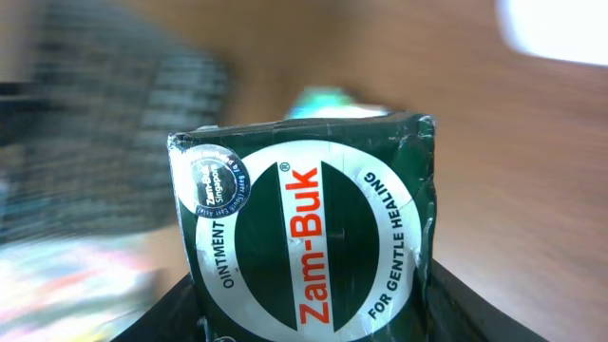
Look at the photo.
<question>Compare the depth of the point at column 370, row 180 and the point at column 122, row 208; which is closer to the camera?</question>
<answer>the point at column 370, row 180</answer>
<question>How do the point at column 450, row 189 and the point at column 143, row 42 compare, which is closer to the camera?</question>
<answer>the point at column 450, row 189</answer>
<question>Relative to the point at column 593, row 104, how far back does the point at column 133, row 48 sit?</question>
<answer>235 mm</answer>
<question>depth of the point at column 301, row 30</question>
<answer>418 mm</answer>
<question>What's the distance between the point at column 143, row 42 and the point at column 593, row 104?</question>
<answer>487 mm</answer>
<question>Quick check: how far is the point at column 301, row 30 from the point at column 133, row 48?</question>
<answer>233 mm</answer>
